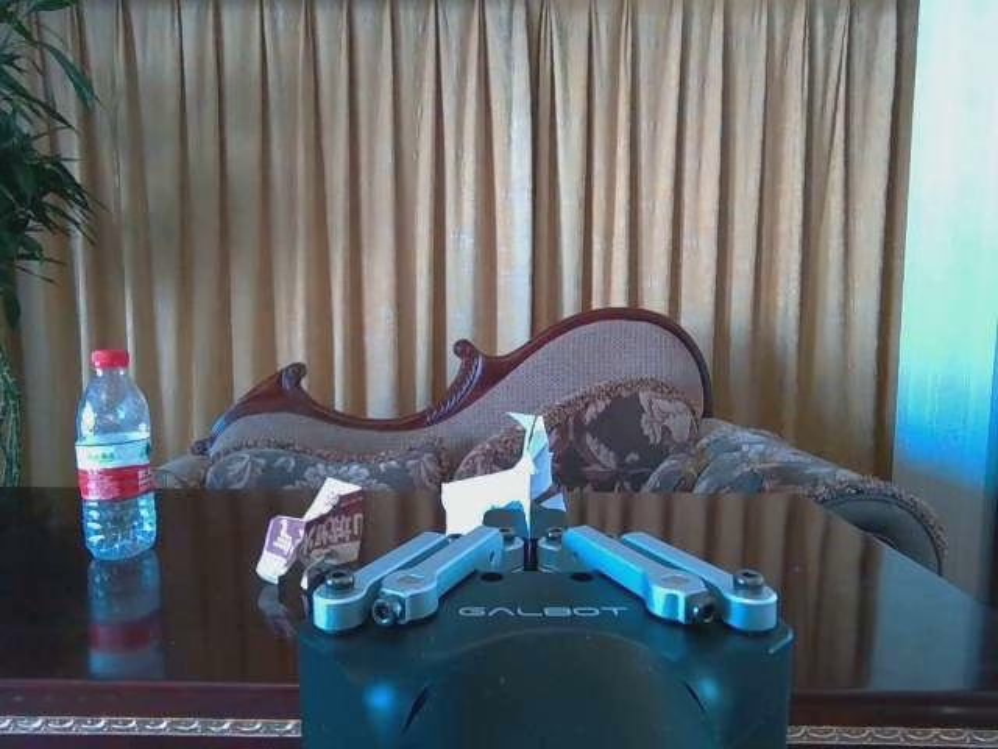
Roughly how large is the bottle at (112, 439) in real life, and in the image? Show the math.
Real size ≈ 20.5 cm
Opposite edges: (107, 349), (120, 558)
Size in pixels = √((120 - 107)² + (558 - 349)²) = 209 px
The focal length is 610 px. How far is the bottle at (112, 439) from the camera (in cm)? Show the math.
Distance from the camera = focal length · real size / size in pixels = 610 · 20.5 / 209 = 59.8 cm
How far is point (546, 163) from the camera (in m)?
2.480
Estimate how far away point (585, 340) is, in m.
1.969
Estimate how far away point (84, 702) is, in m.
0.404
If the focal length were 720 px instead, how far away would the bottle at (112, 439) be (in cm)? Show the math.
Distance from the camera = focal length · real size / size in pixels = 720 · 20.5 / 209 = 70.6 cm
